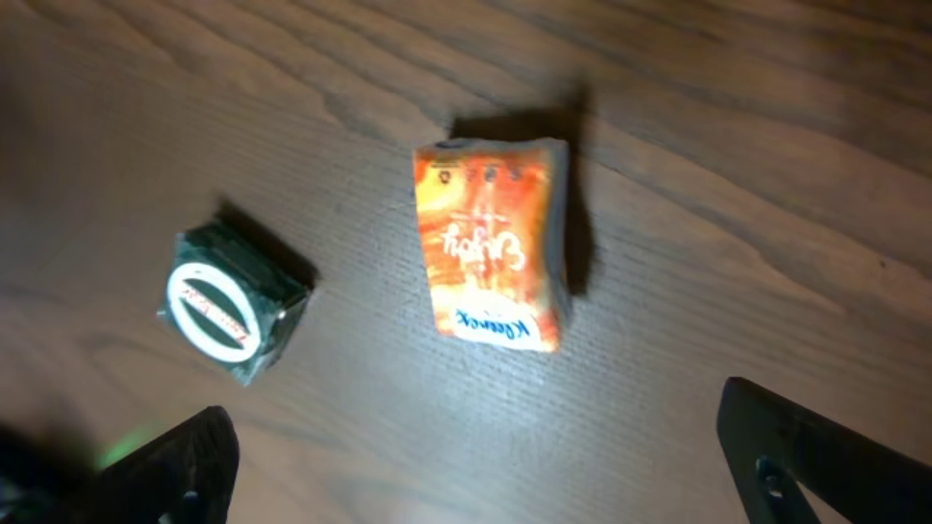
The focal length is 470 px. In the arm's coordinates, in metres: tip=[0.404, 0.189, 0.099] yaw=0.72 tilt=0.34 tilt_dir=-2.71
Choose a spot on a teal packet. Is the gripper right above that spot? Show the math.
Teal packet: at (235, 303)
Where the gripper would land: (531, 296)
Error right in the picture ≈ -0.145 m
Error up in the picture ≈ -0.030 m
Picture right, in the arm's axes = (cos(yaw), sin(yaw)) = (cos(0.72), sin(0.72)) = (0.752, 0.659)
Picture up, in the arm's axes = (-sin(yaw), cos(yaw)) = (-0.659, 0.752)
Move = error right · picture right + error up · picture up = -0.145 · (0.752, 0.659) + (-0.030) · (-0.659, 0.752) = (-0.089, -0.118) m
Target = tip + move = (0.404, 0.189) + (-0.089, -0.118) = (0.315, 0.071) m
Length of the move = √((-0.089)² + (-0.118)²) = 0.148 m
Lined up (within 0.02 m)? 0.148 ≥ 0.02, so no
